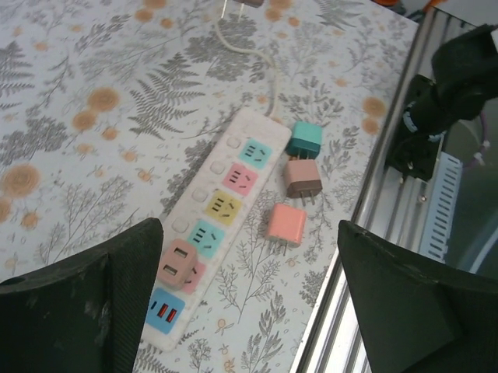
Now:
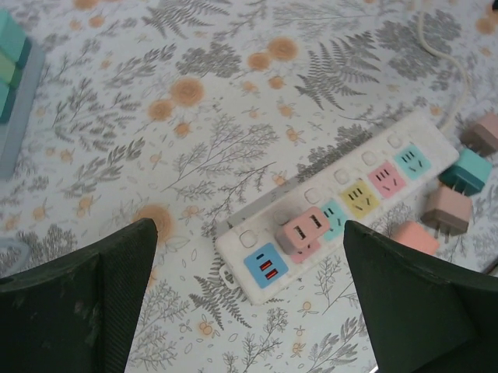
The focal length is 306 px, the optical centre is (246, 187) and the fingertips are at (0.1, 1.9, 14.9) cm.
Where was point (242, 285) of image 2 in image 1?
[149, 341]
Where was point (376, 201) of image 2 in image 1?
[238, 202]
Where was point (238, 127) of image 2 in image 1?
[89, 192]
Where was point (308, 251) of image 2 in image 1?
[196, 276]
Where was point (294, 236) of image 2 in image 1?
[166, 276]
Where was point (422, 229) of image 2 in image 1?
[290, 204]
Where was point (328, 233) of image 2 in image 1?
[207, 251]
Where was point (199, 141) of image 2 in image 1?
[54, 223]
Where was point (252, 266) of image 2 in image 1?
[150, 319]
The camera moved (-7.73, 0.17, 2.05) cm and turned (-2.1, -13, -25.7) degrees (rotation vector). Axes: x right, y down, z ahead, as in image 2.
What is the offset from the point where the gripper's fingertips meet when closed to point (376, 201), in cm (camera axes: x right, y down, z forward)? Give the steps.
Match in image 1: (238, 202)
Lens distortion: small
Without the rotation = (238, 202) rotated by (2.1, 13, 25.7) degrees = (303, 202)
Disparity in x = 303 - 376 = -73 px
Pixels from centre = 303 - 246 = 57 px
Depth = (focal length × move right - pixels from centre × move ahead) / disparity = (306 × (-7.73) - 57 × 2.05) / (-73) = (-2365.38 - 116.85) / (-73) = -2482.23 / (-73) = 34.0 cm
Right of the camera = (x - centre x) × depth / focal length = (376 - 246) × 34.0 / 306 = 14.4 cm
Down from the camera = (y - centre y) × depth / focal length = (201 - 187) × 34.0 / 306 = 1.6 cm
Offset = (right, down, depth) - fingertips = (14.4, 1.6, 34.0) - (0.1, 1.9, 14.9) = (14.3, -0.3, 19.1) cm
Is that point where the fingertips would close? no
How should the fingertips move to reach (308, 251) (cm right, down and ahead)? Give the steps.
Match in image 1: (196, 276)
Lens distortion: small
Without the rotation = (196, 276) rotated by (2.1, 13, 25.7) degrees = (234, 248)
Disparity in x = 234 - 308 = -74 px
Pixels from centre = 234 - 246 = -12 px
Depth = (focal length × move right - pixels from centre × move ahead) / disparity = (306 × (-7.73) - (-12) × 2.05) / (-74) = (-2365.38 - (-24.6)) / (-74) = -2340.78 / (-74) = 31.6 cm
Right of the camera = (x - centre x) × depth / focal length = (308 - 246) × 31.6 / 306 = 6.4 cm
Down from the camera = (y - centre y) × depth / focal length = (251 - 187) × 31.6 / 306 = 6.6 cm
Offset = (right, down, depth) - fingertips = (6.4, 6.6, 31.6) - (0.1, 1.9, 14.9) = (6.3, 4.7, 16.7) cm
Is that point where the fingertips would close? no
